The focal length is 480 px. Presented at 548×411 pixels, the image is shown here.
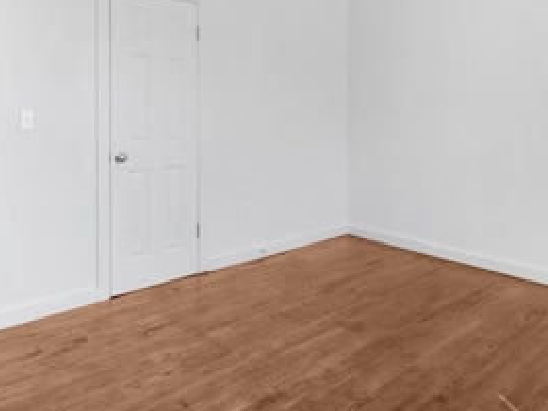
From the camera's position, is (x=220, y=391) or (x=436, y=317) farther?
(x=436, y=317)

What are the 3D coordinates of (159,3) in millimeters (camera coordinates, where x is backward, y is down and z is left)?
(-3598, -1549, 840)

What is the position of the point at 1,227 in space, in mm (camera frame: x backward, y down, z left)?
(-3263, 73, 1581)

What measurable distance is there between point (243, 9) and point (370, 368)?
9.98ft

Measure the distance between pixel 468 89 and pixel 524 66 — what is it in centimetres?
52

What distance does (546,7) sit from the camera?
313cm

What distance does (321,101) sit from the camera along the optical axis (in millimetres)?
4771

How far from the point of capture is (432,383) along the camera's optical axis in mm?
2383

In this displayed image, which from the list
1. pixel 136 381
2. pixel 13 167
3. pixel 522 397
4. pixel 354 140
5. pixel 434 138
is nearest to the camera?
pixel 522 397

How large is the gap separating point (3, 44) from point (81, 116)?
61 centimetres

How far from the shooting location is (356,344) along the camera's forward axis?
281 centimetres

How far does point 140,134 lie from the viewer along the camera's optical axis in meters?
3.72

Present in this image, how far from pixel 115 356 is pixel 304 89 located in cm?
281

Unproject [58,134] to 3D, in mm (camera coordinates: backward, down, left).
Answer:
(-3378, -507, 1360)

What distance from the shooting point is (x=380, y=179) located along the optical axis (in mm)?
4734

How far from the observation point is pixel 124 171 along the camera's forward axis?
3690 millimetres

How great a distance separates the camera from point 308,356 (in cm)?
272

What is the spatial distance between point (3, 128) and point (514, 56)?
357cm

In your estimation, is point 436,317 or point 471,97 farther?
point 471,97

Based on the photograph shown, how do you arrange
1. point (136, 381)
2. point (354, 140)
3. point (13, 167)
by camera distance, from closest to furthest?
point (136, 381) → point (13, 167) → point (354, 140)

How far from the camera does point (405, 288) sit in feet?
11.7

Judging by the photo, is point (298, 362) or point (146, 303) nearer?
point (298, 362)

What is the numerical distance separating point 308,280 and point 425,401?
168cm
